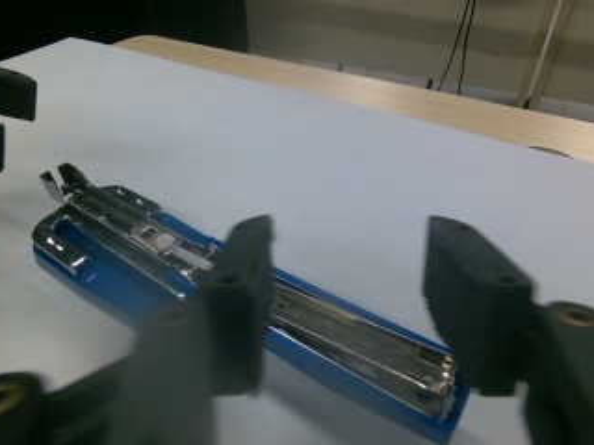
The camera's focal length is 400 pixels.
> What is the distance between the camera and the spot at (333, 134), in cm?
29.0 centimeters
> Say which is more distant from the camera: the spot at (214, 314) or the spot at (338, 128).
The spot at (338, 128)
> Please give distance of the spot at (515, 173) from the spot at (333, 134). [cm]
12.3 centimeters
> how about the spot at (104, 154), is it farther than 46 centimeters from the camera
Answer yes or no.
No
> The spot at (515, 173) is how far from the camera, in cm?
24.1 centimeters
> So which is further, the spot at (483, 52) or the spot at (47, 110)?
The spot at (483, 52)
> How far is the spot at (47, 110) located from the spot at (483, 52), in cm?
124.8 centimeters
